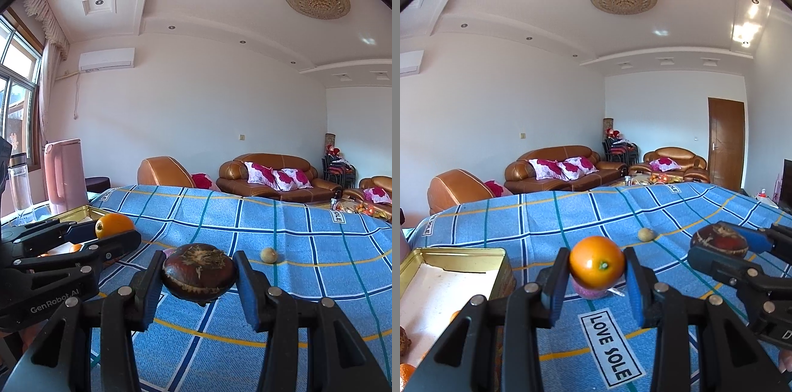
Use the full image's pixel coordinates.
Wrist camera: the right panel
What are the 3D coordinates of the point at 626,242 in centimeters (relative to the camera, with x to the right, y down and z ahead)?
(5.5, 8.5, 32.5)

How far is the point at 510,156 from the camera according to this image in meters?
2.56

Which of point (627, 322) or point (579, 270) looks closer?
point (579, 270)

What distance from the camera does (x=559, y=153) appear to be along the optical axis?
3.06 meters

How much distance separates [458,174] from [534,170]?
136.0cm

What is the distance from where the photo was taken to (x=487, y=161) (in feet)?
7.37

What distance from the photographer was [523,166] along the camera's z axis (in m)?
2.42

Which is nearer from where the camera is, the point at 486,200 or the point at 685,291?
the point at 685,291

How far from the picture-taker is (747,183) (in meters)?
3.14

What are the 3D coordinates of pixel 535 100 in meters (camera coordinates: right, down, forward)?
(-1.021, -1.643, 2.737)

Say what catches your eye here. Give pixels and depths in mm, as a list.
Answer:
- tin (450,256): 210 mm

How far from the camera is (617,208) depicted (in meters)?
0.39

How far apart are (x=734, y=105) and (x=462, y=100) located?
503.7cm

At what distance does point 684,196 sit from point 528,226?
1.282 feet

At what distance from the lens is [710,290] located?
0.19 metres

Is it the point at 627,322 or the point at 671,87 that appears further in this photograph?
the point at 671,87

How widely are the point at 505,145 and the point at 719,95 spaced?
4.41 m

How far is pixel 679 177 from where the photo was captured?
9.130 feet
